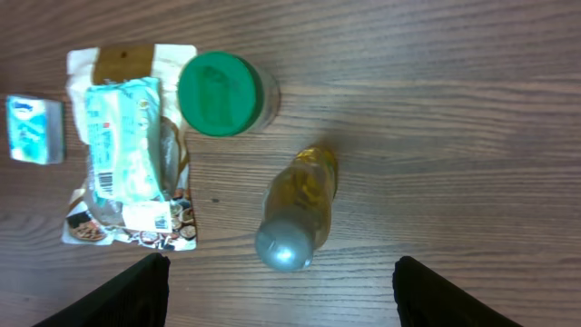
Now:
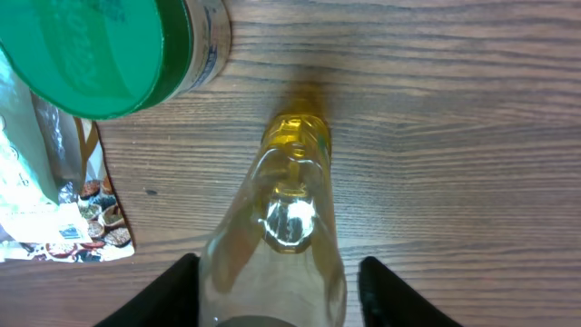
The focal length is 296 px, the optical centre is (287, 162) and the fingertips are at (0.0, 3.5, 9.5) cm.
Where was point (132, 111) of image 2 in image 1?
[231, 134]
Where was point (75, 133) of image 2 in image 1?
[177, 155]
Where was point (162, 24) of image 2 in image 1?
[254, 93]
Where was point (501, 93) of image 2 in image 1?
[445, 137]
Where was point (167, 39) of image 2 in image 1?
[255, 99]
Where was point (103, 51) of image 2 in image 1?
[225, 104]
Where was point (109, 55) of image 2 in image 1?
[227, 106]
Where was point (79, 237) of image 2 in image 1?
[165, 227]
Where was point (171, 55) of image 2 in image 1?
[256, 107]
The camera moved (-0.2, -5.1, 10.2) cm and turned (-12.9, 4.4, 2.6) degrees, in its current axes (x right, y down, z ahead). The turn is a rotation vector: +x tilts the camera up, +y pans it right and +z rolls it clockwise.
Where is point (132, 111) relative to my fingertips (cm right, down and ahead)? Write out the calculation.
Match in image 1: (231, 134)
Lens distortion: small
Corrected for the turn = (231, 134) rotated by (12.9, -4.4, -2.6) degrees = (201, 66)
Parallax in x = 201 - 132 = 69 px
Pixels from centre = 201 - 287 = -86 px
Depth = (focal length * move right - pixels from centre * move ahead) / parallax = (296 * (-0.2) - (-86) * 10.2) / 69 = (-59.2 - (-877.2)) / 69 = 818 / 69 = 11.9 cm
Right of the camera = (x - centre x) * depth / focal length = (132 - 287) * 11.9 / 296 = -6.2 cm
Down from the camera = (y - centre y) * depth / focal length = (111 - 162) * 11.9 / 296 = -2.1 cm
From the fingertips = (right, down, depth) - fingertips = (-6.2, -2.1, 11.9) - (0.0, 3.5, 9.5) = (-6.2, -5.6, 2.4) cm
Would the fingertips close on that exact spot? no
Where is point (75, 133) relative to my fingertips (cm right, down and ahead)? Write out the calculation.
Match in image 1: (177, 155)
Lens distortion: small
Corrected for the turn = (177, 155) rotated by (12.9, -4.4, -2.6) degrees = (145, 91)
Parallax in x = 145 - 75 = 70 px
Pixels from centre = 145 - 287 = -142 px
Depth = (focal length * move right - pixels from centre * move ahead) / parallax = (296 * (-0.2) - (-142) * 10.2) / 70 = (-59.2 - (-1448.4)) / 70 = 1389.2 / 70 = 19.8 cm
Right of the camera ≈ -14.4 cm
Down from the camera ≈ -2.0 cm
From the fingertips = (right, down, depth) - fingertips = (-14.4, -2.0, 19.8) - (0.0, 3.5, 9.5) = (-14.4, -5.5, 10.3) cm
Would the fingertips close on that exact spot? no
